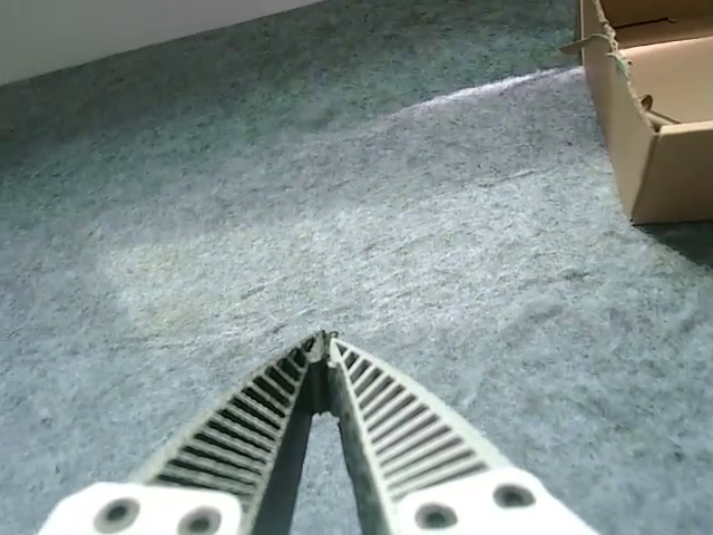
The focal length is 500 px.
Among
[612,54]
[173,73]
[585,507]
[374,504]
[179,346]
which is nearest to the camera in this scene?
[374,504]

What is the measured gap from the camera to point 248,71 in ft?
1.207

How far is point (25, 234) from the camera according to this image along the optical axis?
1.034 ft

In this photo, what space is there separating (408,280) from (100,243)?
0.185m

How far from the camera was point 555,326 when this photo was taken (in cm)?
19.8

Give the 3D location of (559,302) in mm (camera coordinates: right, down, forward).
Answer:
(82, 14, 203)

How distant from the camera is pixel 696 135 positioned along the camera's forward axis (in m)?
0.174

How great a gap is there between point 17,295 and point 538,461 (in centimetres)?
28.1

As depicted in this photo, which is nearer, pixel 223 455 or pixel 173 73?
pixel 223 455

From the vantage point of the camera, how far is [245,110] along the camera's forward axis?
0.340m

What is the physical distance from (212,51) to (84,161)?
0.132m

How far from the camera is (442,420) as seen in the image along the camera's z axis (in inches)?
3.79

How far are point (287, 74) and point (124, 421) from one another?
25.0cm

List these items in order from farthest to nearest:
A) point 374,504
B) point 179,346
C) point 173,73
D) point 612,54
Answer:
point 173,73
point 179,346
point 612,54
point 374,504

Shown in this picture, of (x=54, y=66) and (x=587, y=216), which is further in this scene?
(x=54, y=66)

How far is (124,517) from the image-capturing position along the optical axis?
72 mm

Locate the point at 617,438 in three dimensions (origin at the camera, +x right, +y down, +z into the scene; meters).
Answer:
(0.088, 0.057, 0.169)

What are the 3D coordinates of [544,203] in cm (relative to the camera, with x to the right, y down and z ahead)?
(8.7, -3.0, 23.4)

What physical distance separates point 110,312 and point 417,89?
0.216 meters

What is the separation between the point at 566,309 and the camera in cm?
20.1

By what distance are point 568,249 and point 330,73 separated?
208 mm

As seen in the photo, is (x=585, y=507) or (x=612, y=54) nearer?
(x=585, y=507)

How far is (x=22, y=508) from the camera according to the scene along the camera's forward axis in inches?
8.08
